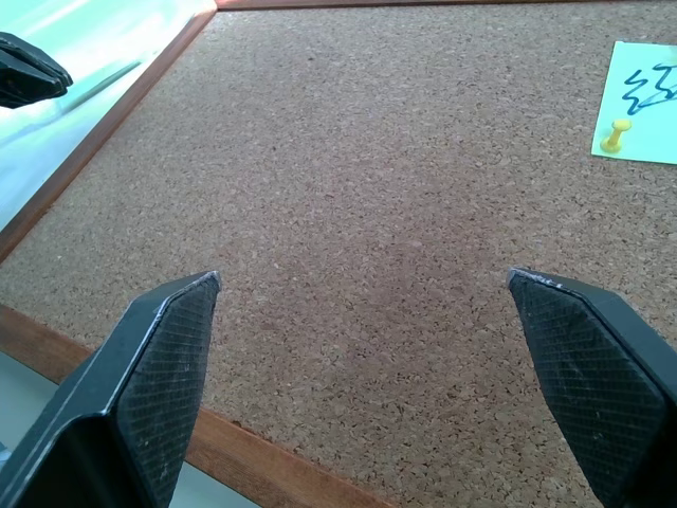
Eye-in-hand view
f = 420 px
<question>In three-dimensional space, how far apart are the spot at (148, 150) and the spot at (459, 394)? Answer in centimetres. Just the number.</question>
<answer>23.2</answer>
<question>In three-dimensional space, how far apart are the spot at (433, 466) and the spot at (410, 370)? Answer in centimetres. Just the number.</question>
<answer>3.1</answer>
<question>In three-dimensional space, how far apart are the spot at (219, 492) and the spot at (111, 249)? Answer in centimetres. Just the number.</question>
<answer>14.4</answer>
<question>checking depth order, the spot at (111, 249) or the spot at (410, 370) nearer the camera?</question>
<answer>spot at (410, 370)</answer>
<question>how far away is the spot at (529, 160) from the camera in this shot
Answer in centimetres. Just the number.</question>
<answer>18.4</answer>
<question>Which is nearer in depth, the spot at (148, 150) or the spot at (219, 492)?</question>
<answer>spot at (219, 492)</answer>
